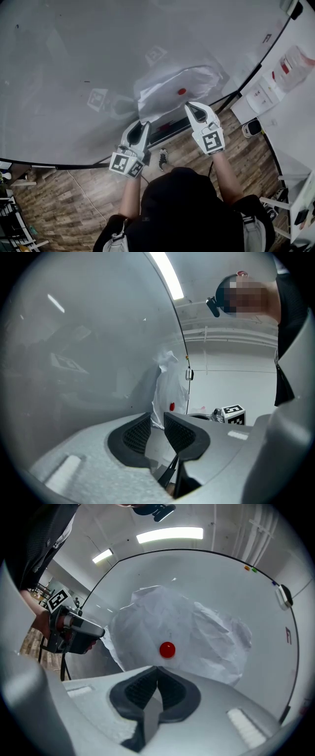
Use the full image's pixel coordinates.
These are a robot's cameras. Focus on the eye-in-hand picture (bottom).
The breadth of the magnet at pixel [167, 650] is about 29 mm.
